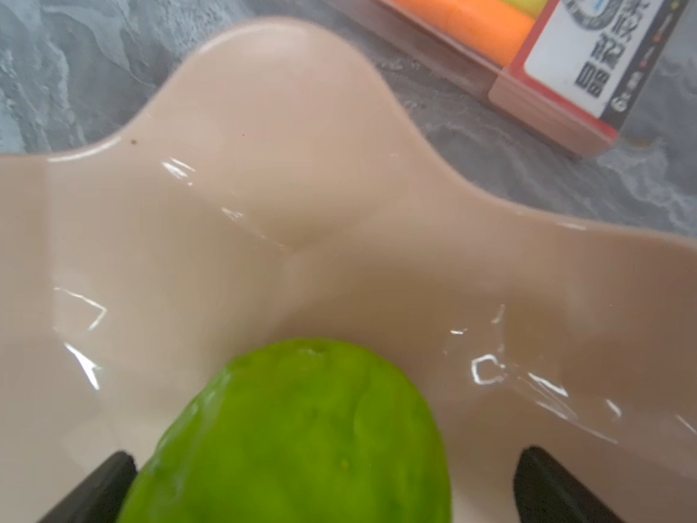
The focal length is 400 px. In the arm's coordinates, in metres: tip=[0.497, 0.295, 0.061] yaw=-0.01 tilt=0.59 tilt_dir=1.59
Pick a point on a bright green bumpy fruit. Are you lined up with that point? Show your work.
Bright green bumpy fruit: pixel (288, 507)
Spot straight below the gripper: (318, 472)
Gap right in the picture ≈ -0.004 m
Gap up in the picture ≈ 0.008 m (as if seen from straight overhead; perspective puts the point's pixel below the landing spot)
Picture right, in the arm's axes = (cos(yaw), sin(yaw)) = (cos(-0.01), sin(-0.01)) = (1.000, -0.010)
Picture up, in the arm's axes = (-sin(yaw), cos(yaw)) = (0.010, 1.000)
Move = gap right × picture right + gap up × picture up = -0.004 × (1.000, -0.010) + 0.008 × (0.010, 1.000) = (-0.004, 0.008) m
Target = tip + move = (0.497, 0.295) + (-0.004, 0.008) = (0.493, 0.303) m
Length of the move = √((-0.004)² + 0.008²) = 0.009 m
Lined up (within 0.02 m)? 0.009 < 0.02, so yes
